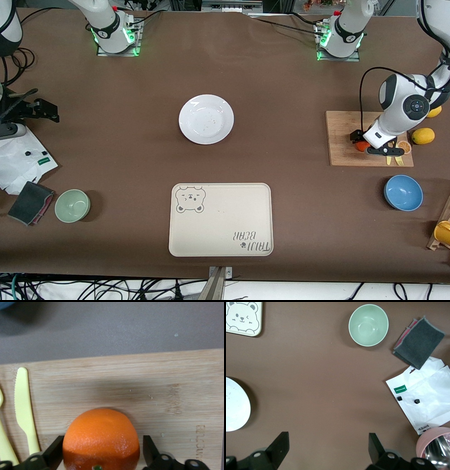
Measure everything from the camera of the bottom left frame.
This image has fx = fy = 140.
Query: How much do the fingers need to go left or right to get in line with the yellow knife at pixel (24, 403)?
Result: 9.7cm left.
